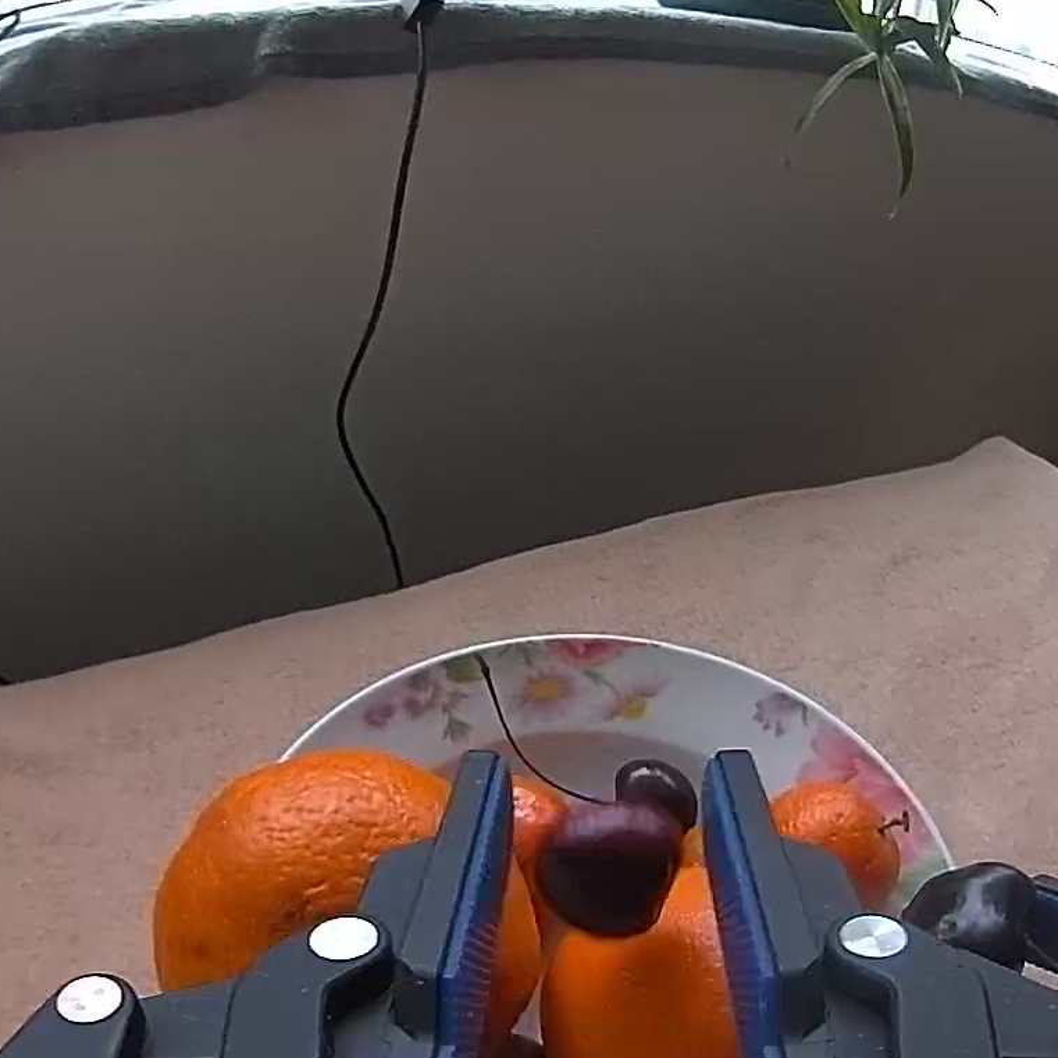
- Moving the pink cloth at (1022, 672) away from the photo's centre by pulling: which side is the puller on, left or right?
A) right
B) left
- A)
- If each half of the frame held a separate inventory, which half's inventory, right or left, would be missing the pink cloth at (1022, 672)?
A) right
B) left
- B)
